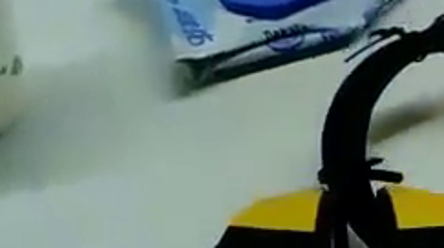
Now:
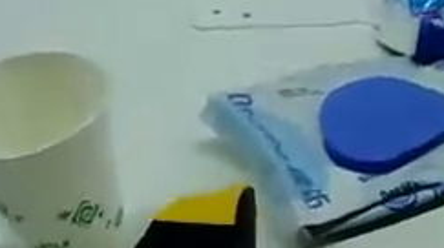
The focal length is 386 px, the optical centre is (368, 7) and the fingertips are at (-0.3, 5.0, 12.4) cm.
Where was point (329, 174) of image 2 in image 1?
[217, 17]
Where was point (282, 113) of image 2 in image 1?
out of view
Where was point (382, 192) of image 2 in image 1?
[267, 32]
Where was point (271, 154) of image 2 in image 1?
out of view
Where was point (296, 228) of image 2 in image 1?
[174, 62]
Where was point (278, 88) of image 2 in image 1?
out of view
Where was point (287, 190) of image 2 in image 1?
[169, 28]
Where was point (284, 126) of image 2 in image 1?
out of view
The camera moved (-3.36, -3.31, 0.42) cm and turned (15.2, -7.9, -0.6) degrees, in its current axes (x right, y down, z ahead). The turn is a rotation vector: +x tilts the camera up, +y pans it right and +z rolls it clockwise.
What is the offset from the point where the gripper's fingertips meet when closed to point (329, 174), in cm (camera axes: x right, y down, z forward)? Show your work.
Same point in image 1: (217, 17)
Lens distortion: too large to triangulate
Estimated depth ~ 19.8 cm
Right of the camera ~ -2.2 cm
Down from the camera ~ 9.2 cm
Offset = (right, down, depth) - fingertips = (-2.2, 9.2, 19.8) - (-0.3, 5.0, 12.4) = (-1.9, 4.2, 7.4) cm
Between the fingers? no
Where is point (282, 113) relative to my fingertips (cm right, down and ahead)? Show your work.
Same point in image 1: out of view, so can't triangulate
Estimated depth ~ 23.2 cm
Right of the camera ~ -5.5 cm
Down from the camera ~ 6.7 cm
Offset = (right, down, depth) - fingertips = (-5.5, 6.7, 23.2) - (-0.3, 5.0, 12.4) = (-5.2, 1.7, 10.8) cm
Between the fingers? no
